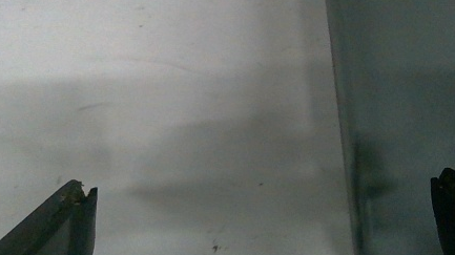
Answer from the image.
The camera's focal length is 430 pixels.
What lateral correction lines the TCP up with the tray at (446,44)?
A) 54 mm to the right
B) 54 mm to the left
A)
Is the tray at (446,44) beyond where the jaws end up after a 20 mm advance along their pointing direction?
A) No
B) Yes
B)
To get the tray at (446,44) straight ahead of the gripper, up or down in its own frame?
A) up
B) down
A)
